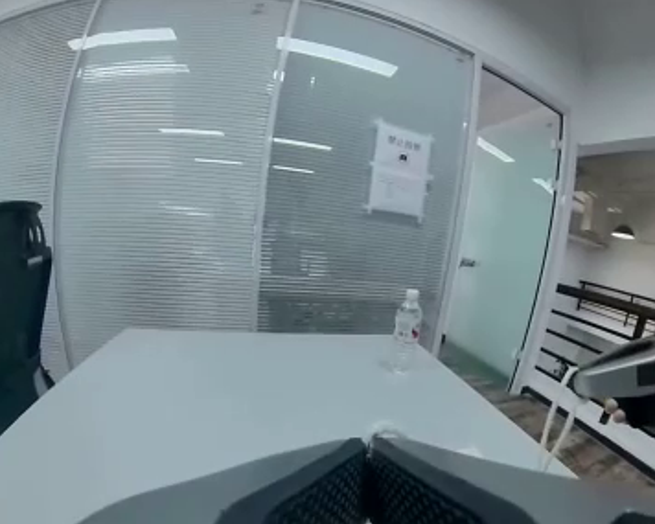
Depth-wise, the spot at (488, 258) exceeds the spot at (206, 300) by 0.83 metres.
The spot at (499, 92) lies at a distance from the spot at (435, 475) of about 2.31 metres.
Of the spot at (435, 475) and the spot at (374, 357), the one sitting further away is the spot at (374, 357).
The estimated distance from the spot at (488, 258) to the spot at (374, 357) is 1.90 metres.
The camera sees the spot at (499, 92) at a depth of 1.61 metres.
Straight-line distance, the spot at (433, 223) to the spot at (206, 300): 1.27 metres.
